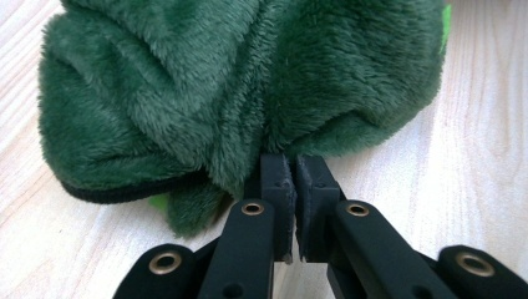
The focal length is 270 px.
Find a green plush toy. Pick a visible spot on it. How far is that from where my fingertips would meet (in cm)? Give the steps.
Where the fingertips would meet: at (287, 167), depth ≈ 11.4 cm
Green plush toy: at (189, 84), depth ≈ 8.5 cm
Ahead = object depth − fingertip depth = 8.5 − 11.4 = -2.9 cm
Right of the fingertips ≈ -3.3 cm
Down from the fingertips ≈ -2.8 cm
Straight-line distance = √(ahead² + right² + down²) = √((-2.9)² + (-3.3)² + (-2.8)²) = 5.2 cm
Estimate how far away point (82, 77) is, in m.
0.076
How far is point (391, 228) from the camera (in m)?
0.063
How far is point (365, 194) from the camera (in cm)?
11.6
